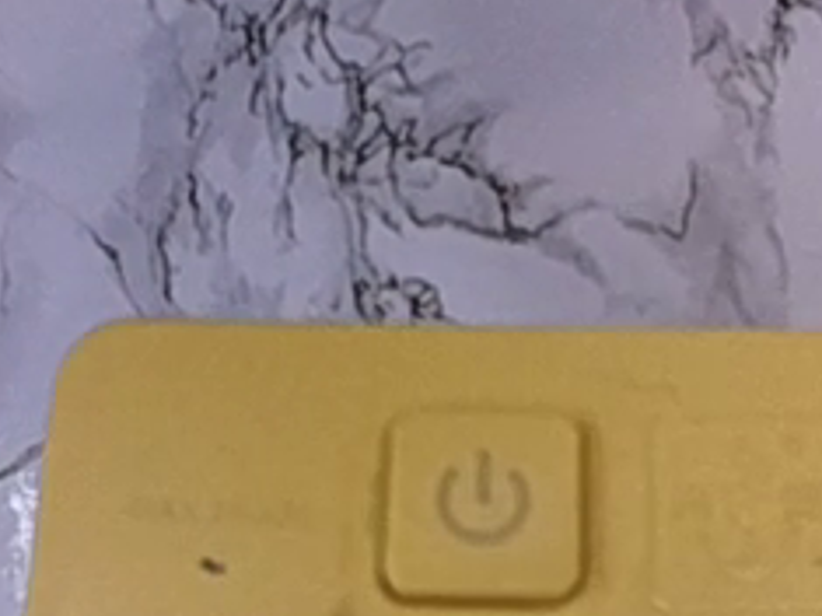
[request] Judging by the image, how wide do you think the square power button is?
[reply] 0.012 metres.
